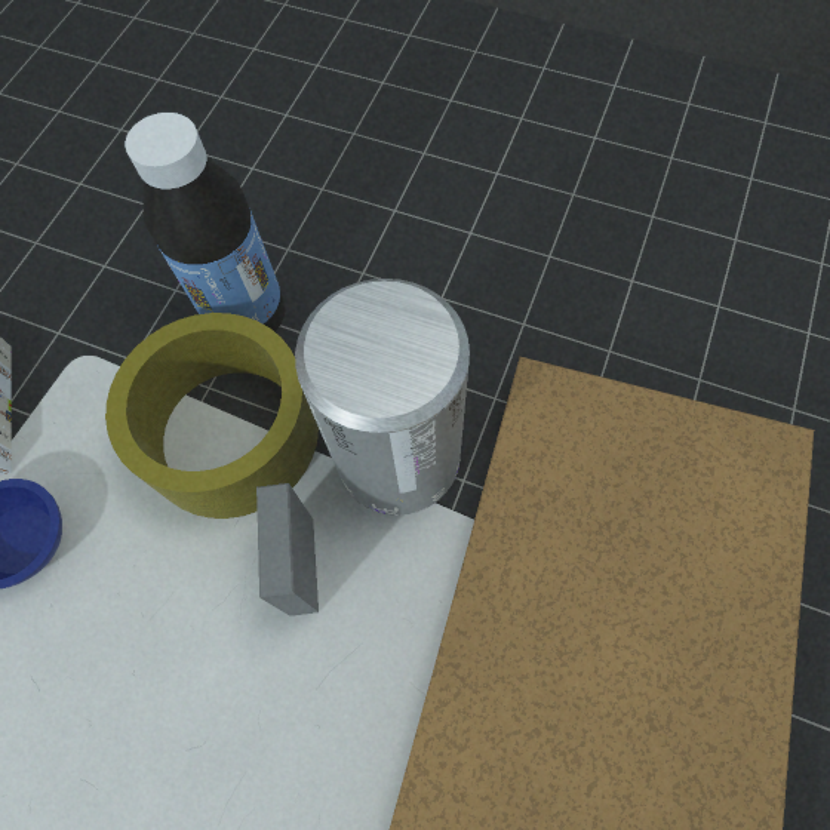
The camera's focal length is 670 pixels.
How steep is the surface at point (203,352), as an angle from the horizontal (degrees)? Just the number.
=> 90
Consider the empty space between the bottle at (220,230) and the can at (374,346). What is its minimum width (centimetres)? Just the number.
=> 7.6
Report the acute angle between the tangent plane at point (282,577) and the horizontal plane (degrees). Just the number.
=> 0
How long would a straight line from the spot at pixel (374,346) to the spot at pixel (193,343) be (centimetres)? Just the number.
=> 14.2
